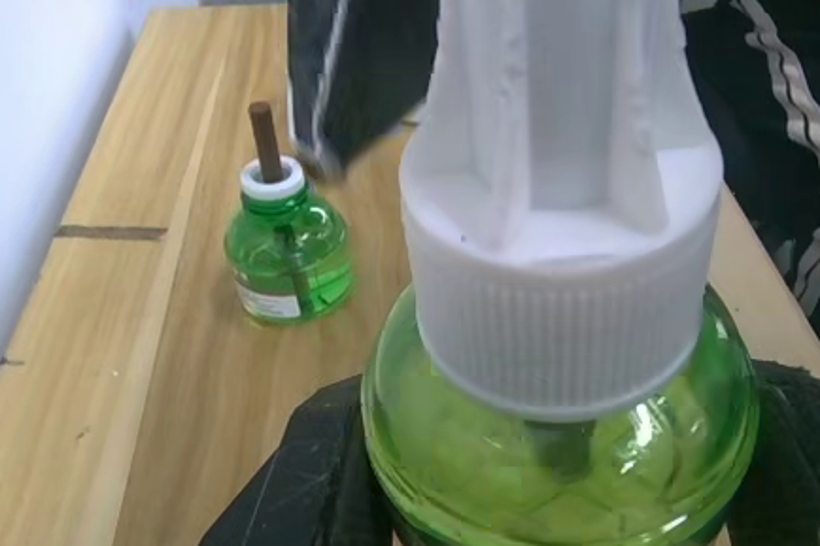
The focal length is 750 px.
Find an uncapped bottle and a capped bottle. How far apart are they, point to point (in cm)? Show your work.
Uncapped bottle: at (286, 240), depth ≈ 25.8 cm
Capped bottle: at (556, 461), depth ≈ 6.8 cm
Offset across the image ≈ 9.0 cm
Depth offset = 25.8 − 6.8 = 19.0 cm
Total distance = √(offset across the image² + depth offset²) = √(9.0² + 19.0²) = 21.0 cm
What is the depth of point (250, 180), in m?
0.25
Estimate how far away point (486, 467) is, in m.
0.07
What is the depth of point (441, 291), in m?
0.06
